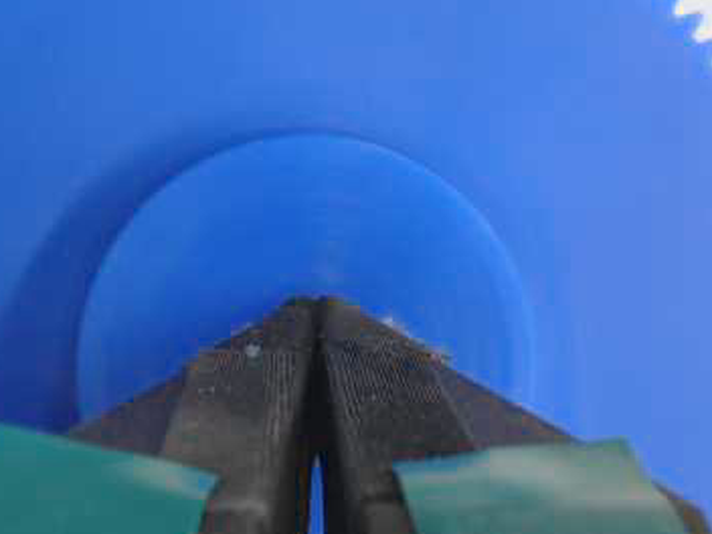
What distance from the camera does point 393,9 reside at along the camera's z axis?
156 mm

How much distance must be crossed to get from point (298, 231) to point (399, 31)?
1.06 inches

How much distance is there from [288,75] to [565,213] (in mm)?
38

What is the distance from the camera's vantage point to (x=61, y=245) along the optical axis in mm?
152

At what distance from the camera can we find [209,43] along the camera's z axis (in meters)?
0.153

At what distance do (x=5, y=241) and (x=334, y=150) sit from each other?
1.61 inches

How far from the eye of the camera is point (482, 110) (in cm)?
15.7

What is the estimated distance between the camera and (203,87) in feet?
0.503

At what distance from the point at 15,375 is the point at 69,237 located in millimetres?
18

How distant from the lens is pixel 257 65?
0.154m

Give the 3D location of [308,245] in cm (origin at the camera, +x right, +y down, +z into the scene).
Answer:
(-0.6, -0.3, 15.5)

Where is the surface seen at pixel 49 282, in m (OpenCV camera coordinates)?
(-0.037, 0.002, 0.152)

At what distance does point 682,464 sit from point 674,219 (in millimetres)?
30

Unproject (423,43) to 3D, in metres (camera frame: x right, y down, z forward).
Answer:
(0.008, -0.027, 0.156)

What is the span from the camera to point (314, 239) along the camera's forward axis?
0.155m

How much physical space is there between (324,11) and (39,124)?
0.120 ft

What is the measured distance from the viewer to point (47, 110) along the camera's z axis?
5.92 inches

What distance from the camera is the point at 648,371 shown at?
0.526 feet
